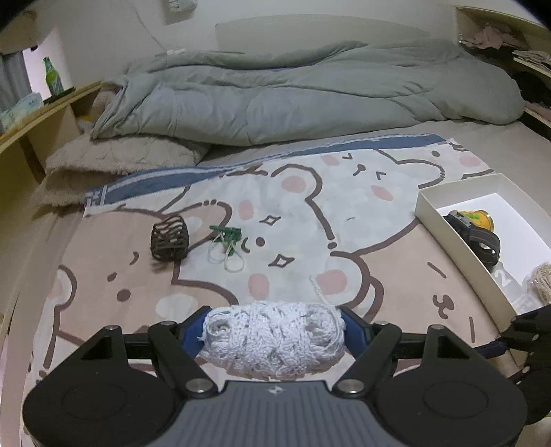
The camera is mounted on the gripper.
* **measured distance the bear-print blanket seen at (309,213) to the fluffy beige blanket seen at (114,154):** 46.8 cm.
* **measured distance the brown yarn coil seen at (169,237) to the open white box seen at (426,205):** 40.9 cm.
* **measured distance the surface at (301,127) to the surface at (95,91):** 96.7 cm.
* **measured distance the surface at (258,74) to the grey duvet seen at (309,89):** 17.7 cm.
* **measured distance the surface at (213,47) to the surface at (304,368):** 121.5 cm.
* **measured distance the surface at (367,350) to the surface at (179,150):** 63.8 cm.
